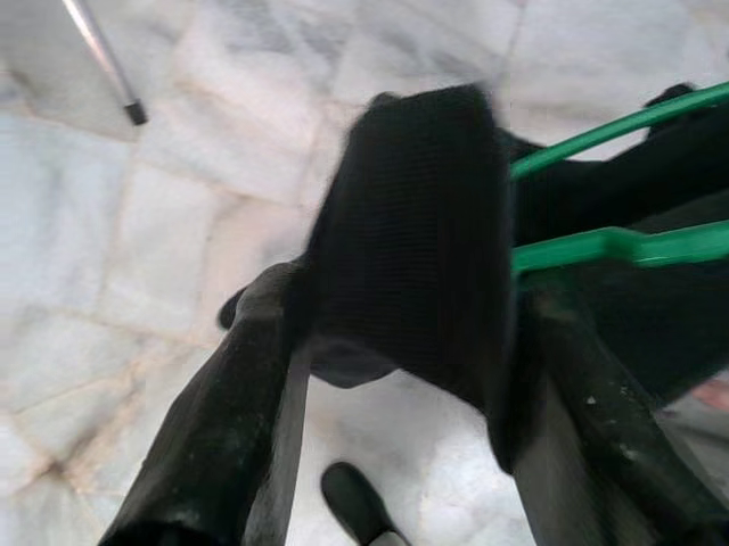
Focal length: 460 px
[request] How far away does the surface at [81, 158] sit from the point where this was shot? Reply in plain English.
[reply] From the lens, the surface at [81, 158] is about 70.0 centimetres away.
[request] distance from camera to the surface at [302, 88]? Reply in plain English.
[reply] From the viewpoint of this photo, the surface at [302, 88] is 76.1 centimetres away.
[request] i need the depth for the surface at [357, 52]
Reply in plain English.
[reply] The camera sees the surface at [357, 52] at a depth of 78.7 centimetres.
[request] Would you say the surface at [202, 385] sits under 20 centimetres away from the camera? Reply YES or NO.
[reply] YES
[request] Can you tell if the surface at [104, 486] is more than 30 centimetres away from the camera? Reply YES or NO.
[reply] YES
